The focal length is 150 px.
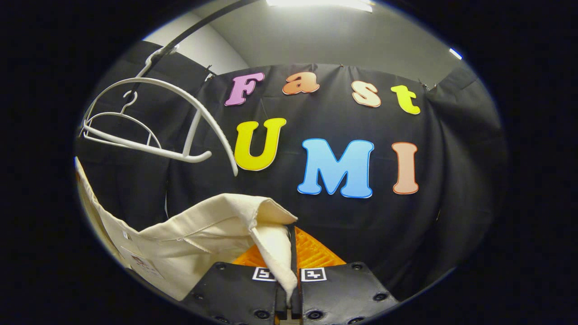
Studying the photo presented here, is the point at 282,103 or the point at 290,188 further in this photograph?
the point at 282,103

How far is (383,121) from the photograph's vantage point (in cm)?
59.3

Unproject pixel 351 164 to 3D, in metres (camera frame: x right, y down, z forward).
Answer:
(0.264, -0.004, 0.580)

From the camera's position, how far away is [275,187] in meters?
0.62

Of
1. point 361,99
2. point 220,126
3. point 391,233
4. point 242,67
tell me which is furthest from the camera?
point 242,67

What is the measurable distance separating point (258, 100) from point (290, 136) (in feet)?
1.11

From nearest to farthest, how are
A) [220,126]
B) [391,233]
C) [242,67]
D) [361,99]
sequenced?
1. [391,233]
2. [361,99]
3. [220,126]
4. [242,67]

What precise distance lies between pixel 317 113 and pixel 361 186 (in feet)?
1.44

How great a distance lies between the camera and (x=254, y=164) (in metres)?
0.67

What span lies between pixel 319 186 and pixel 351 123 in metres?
0.37

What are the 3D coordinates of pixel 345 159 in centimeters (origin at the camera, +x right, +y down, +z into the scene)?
(23.6, -3.0, 59.1)

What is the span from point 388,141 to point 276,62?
258.1cm

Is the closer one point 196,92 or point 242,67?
point 196,92

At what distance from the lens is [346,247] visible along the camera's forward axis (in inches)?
19.87

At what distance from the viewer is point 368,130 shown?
599 millimetres

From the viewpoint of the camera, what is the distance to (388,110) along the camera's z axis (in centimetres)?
59.7

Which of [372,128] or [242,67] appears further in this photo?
[242,67]

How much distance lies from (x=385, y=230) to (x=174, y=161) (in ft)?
4.27

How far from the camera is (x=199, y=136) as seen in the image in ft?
2.52

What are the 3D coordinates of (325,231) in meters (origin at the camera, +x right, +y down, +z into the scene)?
(0.147, 0.316, 0.537)

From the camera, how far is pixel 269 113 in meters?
0.71

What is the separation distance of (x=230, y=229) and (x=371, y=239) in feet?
2.09

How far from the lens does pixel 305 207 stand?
578 millimetres
